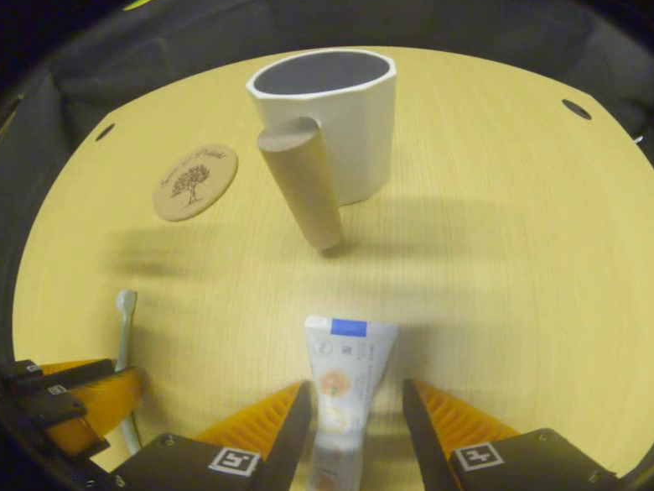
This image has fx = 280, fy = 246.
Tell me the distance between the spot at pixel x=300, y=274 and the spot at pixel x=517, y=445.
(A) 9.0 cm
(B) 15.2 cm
(B) 15.2 cm
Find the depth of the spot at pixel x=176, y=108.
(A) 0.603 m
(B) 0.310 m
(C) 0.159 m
(B) 0.310 m
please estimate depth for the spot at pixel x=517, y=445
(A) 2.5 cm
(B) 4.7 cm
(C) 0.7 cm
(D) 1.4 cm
(B) 4.7 cm
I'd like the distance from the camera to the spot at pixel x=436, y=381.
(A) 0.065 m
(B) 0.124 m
(B) 0.124 m
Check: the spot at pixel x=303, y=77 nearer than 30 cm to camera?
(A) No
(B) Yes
(B) Yes
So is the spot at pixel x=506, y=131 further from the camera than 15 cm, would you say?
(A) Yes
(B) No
(A) Yes
